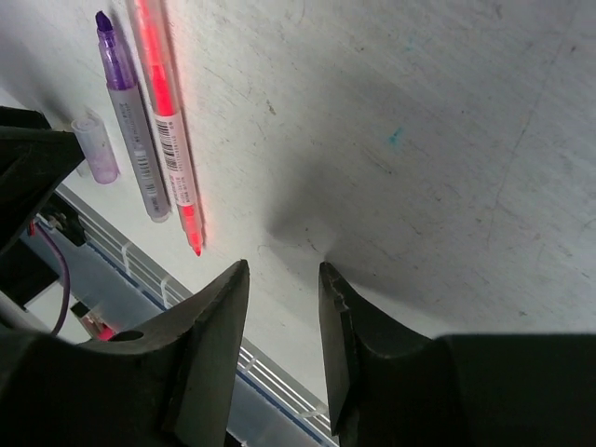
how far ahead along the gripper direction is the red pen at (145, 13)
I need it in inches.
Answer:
The forward distance from the fingertips along the approach axis to the red pen at (145, 13) is 1.5 inches.
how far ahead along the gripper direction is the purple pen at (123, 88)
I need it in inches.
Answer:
The forward distance from the fingertips along the approach axis to the purple pen at (123, 88) is 2.0 inches.
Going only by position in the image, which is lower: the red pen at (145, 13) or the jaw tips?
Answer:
The jaw tips are lower in the image.
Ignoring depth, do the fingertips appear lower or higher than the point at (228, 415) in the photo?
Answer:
In the photo, the fingertips appear higher than the point at (228, 415).
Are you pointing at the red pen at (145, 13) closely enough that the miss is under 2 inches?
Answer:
No.
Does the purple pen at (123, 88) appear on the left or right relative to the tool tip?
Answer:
To grasp the purple pen at (123, 88), the jaws have to slide left.
